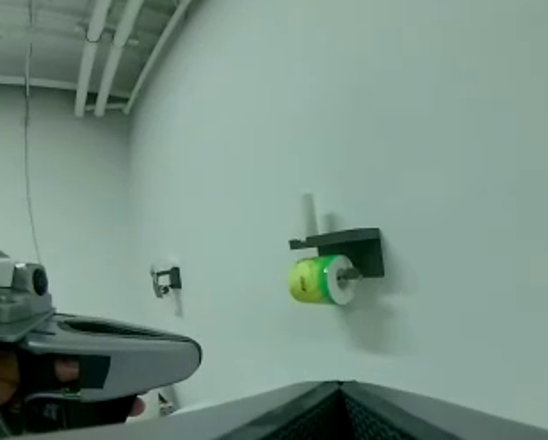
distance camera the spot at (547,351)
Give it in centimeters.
24.1 centimeters
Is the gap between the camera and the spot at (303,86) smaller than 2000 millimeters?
Yep
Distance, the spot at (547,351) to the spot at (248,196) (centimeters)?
82.4 centimeters
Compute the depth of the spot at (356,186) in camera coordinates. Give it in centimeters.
53.8 centimeters
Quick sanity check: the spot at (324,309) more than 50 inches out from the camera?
Nope
